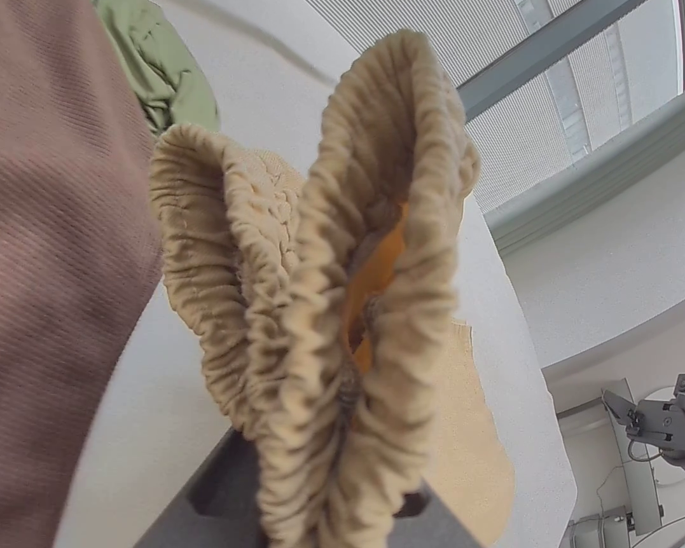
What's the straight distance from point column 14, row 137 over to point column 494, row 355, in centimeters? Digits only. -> 66.8
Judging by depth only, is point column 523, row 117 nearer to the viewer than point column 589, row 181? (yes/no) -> yes
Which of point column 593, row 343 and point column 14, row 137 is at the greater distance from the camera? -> point column 593, row 343
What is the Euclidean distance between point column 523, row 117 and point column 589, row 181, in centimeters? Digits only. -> 66.1
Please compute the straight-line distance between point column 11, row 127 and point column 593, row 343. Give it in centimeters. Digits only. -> 231.6
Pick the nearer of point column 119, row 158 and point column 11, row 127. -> point column 11, row 127
